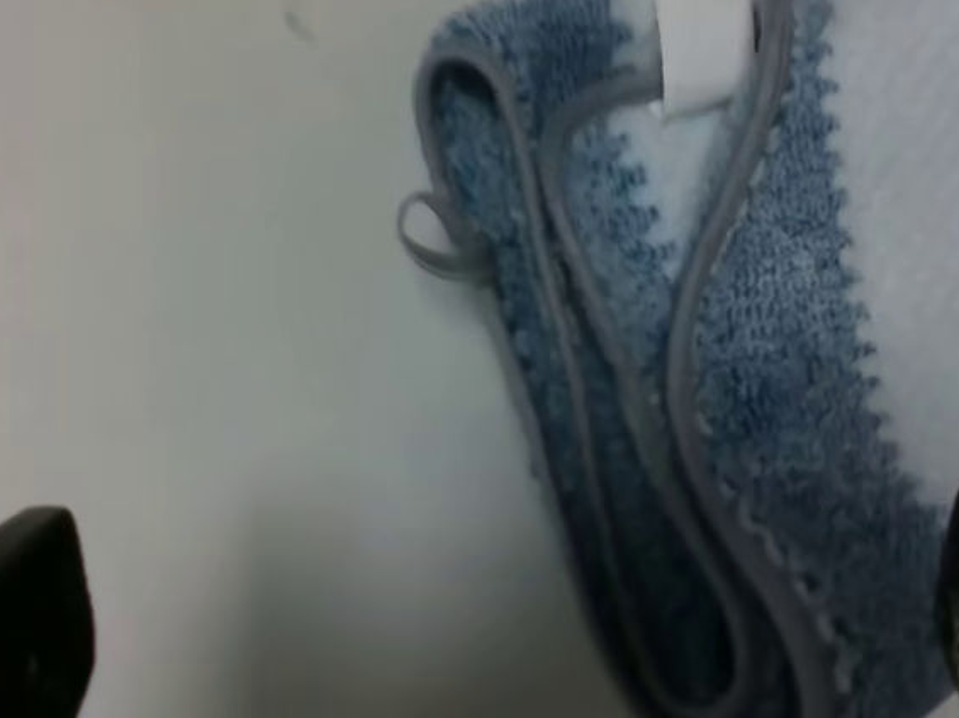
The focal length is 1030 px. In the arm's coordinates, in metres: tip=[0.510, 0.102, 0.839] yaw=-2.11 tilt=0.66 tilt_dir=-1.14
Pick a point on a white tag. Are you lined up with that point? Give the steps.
White tag: pixel (700, 41)
Going straight down, the gripper lands at: (283, 513)
Offset right in the picture: about 0.082 m
Offset up in the picture: about 0.105 m
Picture right, in the arm's axes = (cos(yaw), sin(yaw)) = (cos(-2.11), sin(-2.11)) = (-0.513, -0.858)
Picture up, in the arm's axes = (-sin(yaw), cos(yaw)) = (0.858, -0.513)
Move = offset right * picture right + offset up * picture up = 0.082 * (-0.513, -0.858) + 0.105 * (0.858, -0.513) = (0.048, -0.124) m
Goal = tip + move = (0.510, 0.102) + (0.048, -0.124) = (0.558, -0.022) m
Distance to move = sqrt(0.048^2 + (-0.124)^2) = 0.133 m
Lined up (within 0.02 m)? 0.133 >= 0.02, so no
